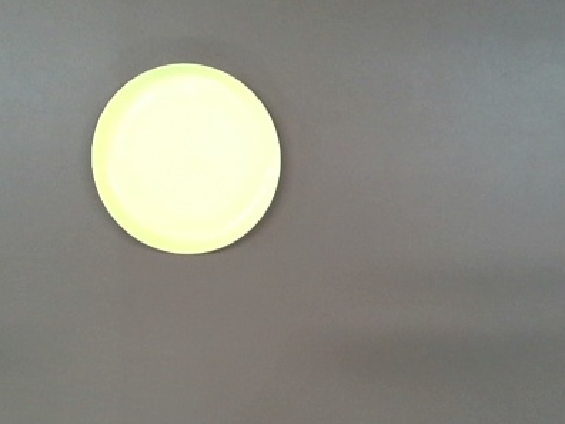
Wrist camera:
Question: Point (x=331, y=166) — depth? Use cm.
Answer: 57.3 cm

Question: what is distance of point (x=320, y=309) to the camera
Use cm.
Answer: 58.6 cm

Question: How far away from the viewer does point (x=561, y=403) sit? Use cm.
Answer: 61.5 cm

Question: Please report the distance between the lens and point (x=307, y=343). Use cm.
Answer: 58.8 cm

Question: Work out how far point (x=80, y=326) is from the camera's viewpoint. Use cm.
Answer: 56.9 cm

